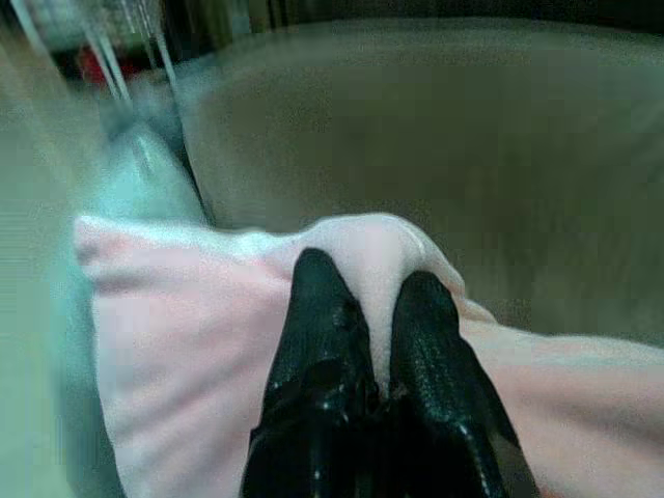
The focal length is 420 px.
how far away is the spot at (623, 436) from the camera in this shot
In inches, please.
3.3 in
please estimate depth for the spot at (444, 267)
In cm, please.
10.3 cm
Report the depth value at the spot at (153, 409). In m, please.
0.124 m
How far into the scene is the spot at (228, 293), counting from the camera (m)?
0.123 m
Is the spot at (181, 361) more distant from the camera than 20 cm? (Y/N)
N
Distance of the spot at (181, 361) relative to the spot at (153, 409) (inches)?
0.7 in
